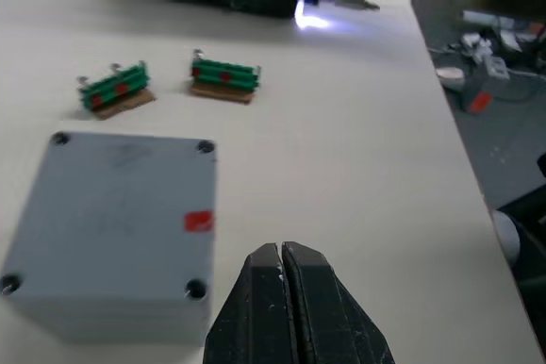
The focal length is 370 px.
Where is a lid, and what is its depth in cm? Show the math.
Location: (118, 213)
Edge pixels: (22, 213), (214, 221)
Size in pixels = √((214 − 22)² + (221 − 213)²) = 192 px
Physical size ≈ 6.9 cm
Distance = focal length × physical size ÷ size in pixels = 370 × 6.9 ÷ 192 = 13.3 cm
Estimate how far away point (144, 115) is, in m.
0.249
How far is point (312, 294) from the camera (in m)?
0.071
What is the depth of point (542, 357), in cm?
18.8
